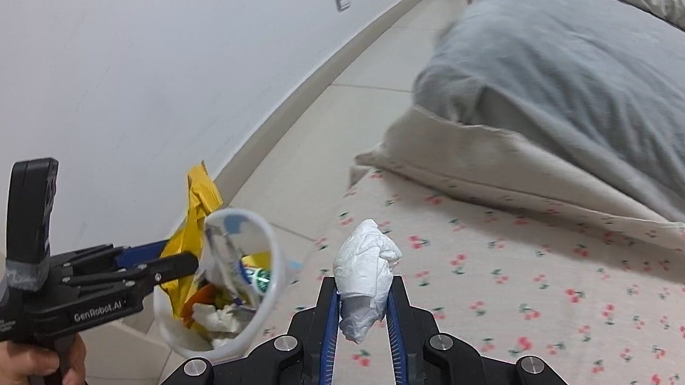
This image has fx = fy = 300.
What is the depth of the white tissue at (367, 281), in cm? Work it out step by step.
Actual size ≈ 2.3 cm
Endpoints: (333, 272), (389, 288)
Size in the image = √((389 - 333)² + (288 - 272)²) = 58 px
Depth = focal length × actual size / size in the image = 300 × 2.3 / 58 = 11.9 cm
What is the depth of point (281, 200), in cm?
75.9
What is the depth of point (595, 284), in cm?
20.0
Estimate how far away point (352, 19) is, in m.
1.053
